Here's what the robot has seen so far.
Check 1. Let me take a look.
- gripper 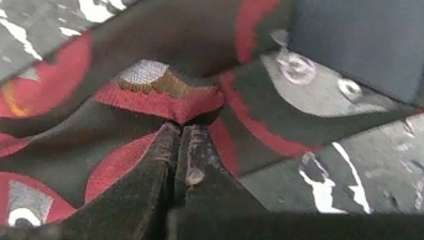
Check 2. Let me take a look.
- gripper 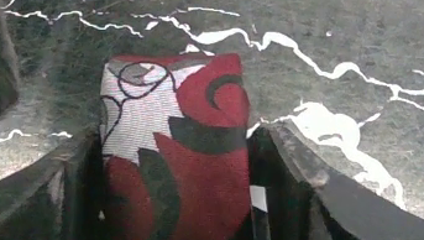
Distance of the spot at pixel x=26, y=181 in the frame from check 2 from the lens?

102 millimeters, roughly.

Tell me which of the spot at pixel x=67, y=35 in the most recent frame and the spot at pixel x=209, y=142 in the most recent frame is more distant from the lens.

It's the spot at pixel x=67, y=35 in the most recent frame.

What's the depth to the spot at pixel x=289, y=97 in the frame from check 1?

184 millimeters or so.

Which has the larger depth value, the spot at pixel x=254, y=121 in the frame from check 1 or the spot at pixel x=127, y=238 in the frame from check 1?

The spot at pixel x=254, y=121 in the frame from check 1, I'd say.

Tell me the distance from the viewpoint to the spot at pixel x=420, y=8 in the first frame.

I'd estimate 170 millimeters.

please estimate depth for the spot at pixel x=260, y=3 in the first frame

About 176 millimeters.

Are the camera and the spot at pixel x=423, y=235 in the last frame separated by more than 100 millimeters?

no

